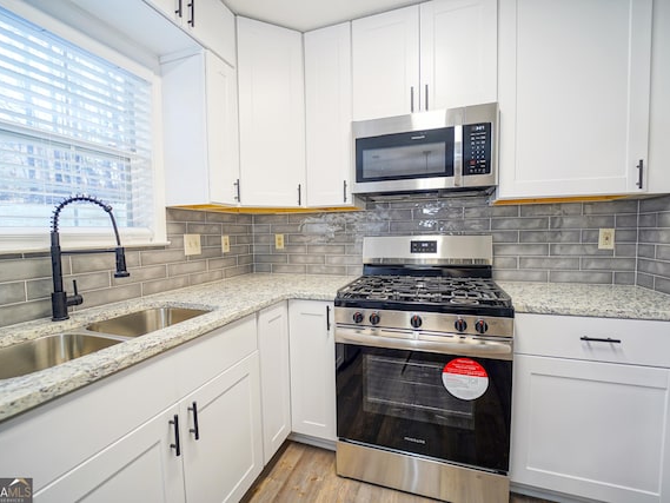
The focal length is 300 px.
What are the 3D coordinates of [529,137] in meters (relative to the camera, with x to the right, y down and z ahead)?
(0.97, -0.57, 1.52)

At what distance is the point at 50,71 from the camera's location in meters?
1.22

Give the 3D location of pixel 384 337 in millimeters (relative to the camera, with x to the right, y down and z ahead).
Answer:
(232, 403, 1427)

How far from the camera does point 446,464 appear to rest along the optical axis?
139 cm

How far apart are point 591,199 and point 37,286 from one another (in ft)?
8.56

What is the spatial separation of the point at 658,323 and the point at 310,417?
163 centimetres

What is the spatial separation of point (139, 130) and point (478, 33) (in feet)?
5.92

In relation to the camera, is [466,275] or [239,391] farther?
[466,275]

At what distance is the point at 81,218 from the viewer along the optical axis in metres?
1.32

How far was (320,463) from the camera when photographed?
1672 mm

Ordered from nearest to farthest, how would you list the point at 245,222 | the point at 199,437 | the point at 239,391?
the point at 199,437, the point at 239,391, the point at 245,222

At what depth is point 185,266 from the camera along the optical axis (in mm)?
1831

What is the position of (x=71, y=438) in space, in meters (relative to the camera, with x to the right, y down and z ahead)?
(-0.63, 0.45, 0.73)

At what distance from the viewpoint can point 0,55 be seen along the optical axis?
1.07m

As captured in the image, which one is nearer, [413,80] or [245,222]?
[413,80]

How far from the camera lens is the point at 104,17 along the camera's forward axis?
4.36 ft

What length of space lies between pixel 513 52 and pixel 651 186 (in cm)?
90

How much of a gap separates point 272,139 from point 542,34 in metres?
1.48

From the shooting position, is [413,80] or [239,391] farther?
[413,80]

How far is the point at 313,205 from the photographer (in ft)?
6.28

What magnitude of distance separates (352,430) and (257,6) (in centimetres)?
229

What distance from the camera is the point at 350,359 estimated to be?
1.50 metres

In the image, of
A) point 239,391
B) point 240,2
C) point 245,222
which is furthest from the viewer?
point 245,222
